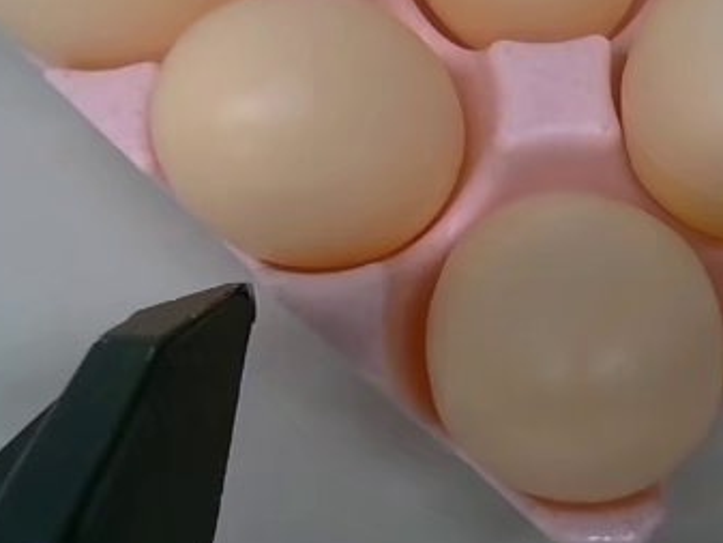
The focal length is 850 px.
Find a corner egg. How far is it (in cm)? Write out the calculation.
Position in the image: (578, 346)
Edge pixels: (574, 194), (574, 503)
Span in pixels = 503 - 194 = 309 px
Actual span ≈ 3.6 cm
Distance = focal length × actual span / span in pixels = 850 × 3.6 / 309 = 9.9 cm
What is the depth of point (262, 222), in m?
0.10
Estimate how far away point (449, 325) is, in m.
0.10
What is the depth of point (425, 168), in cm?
11.0
